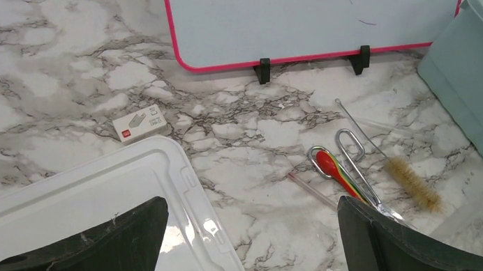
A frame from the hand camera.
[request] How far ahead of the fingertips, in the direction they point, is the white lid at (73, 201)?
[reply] 3.8 inches from the fingertips.
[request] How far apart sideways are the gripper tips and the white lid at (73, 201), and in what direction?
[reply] Estimate: 7.9 inches to the left.
